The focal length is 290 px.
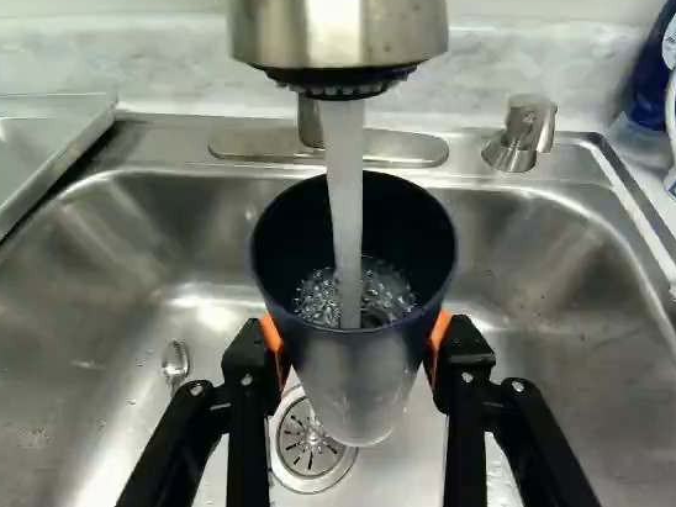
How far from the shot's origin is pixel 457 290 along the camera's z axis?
389mm

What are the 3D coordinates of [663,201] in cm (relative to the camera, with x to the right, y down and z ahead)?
(30.8, -4.9, 25.4)

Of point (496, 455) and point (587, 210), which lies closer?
point (587, 210)

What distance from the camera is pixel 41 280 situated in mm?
293

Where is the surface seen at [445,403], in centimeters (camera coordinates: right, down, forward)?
(4.7, 6.5, 12.5)

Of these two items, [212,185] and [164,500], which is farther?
[212,185]

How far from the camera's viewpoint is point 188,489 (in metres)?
0.104

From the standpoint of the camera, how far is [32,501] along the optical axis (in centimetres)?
28.6

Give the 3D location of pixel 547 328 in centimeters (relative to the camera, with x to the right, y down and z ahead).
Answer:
(23.6, 8.5, 31.7)

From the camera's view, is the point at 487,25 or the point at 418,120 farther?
the point at 418,120

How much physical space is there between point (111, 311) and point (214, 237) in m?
0.147

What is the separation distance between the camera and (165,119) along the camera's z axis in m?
0.374

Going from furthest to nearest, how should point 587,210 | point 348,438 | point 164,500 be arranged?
1. point 587,210
2. point 348,438
3. point 164,500

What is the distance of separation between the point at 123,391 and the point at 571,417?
0.497 meters

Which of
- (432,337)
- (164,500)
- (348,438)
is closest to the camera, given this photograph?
(164,500)

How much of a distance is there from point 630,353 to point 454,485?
23.0 centimetres

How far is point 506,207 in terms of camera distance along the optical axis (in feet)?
0.929

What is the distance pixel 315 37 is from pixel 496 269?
1.127 ft

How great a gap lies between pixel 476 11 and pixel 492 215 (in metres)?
0.213

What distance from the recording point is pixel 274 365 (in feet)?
0.449

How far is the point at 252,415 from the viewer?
0.110 metres

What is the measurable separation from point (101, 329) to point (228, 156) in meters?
0.252

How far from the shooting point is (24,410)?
0.278 meters
